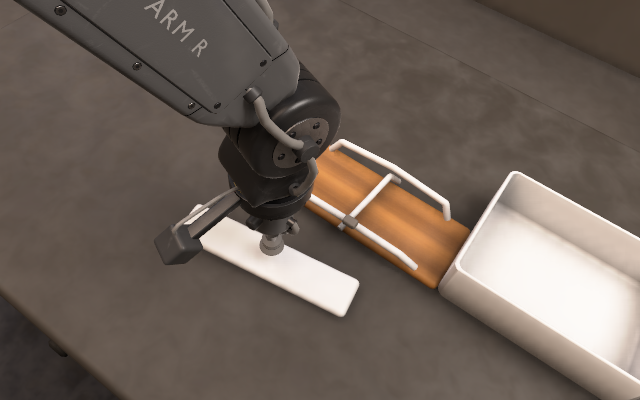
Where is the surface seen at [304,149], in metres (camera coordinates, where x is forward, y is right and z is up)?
(0.317, -0.010, 0.032)

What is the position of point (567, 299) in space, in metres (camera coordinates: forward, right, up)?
(0.536, 0.264, -0.106)

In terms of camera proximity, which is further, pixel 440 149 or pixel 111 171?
pixel 440 149

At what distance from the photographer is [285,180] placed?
368mm

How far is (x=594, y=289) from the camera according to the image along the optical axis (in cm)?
54.5

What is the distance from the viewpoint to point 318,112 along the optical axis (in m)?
0.313

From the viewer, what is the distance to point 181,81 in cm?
23.9

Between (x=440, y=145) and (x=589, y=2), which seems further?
(x=589, y=2)

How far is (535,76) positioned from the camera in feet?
4.943

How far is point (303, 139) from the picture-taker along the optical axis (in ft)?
1.048

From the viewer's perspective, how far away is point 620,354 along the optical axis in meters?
0.507

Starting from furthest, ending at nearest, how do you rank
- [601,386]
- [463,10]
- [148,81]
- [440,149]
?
[463,10] → [440,149] → [601,386] → [148,81]

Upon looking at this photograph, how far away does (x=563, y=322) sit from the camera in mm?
521

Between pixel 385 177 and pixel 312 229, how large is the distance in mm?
103

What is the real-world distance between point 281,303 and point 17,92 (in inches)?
17.18

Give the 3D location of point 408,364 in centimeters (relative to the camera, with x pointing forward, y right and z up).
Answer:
(48.9, 8.6, -16.0)

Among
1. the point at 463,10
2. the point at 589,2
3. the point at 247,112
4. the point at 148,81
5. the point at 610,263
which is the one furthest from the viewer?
the point at 463,10

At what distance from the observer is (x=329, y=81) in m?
0.692

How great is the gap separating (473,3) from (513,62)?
0.289m

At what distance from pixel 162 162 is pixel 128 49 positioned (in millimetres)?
400

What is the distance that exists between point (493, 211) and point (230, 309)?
0.320 metres

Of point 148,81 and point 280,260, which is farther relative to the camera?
point 280,260

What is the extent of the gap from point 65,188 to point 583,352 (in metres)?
0.553
